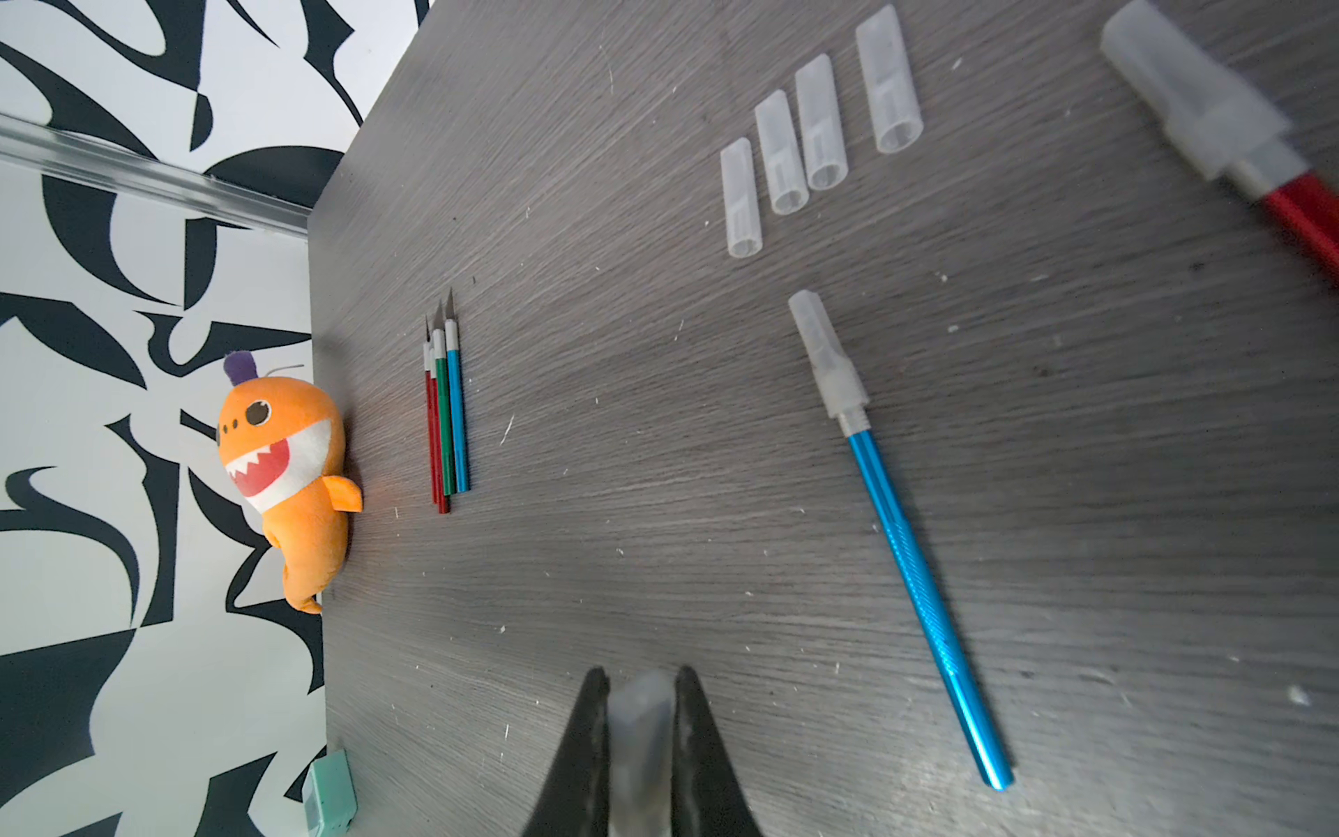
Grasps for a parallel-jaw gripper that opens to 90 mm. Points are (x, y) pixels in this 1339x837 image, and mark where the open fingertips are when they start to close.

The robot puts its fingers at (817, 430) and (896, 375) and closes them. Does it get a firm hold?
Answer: Yes

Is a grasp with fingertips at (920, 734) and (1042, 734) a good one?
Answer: No

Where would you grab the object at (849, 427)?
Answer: [[846, 520], [945, 493]]

